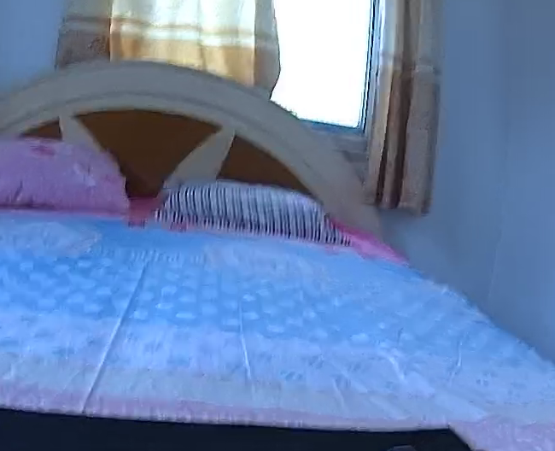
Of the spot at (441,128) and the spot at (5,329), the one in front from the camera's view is the spot at (5,329).
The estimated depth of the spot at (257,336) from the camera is 0.8 m.
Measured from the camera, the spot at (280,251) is 1.5 m away.
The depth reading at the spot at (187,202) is 1.7 m.
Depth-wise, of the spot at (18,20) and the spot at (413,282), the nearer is the spot at (413,282).
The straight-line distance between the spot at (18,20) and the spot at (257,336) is 1.7 m.
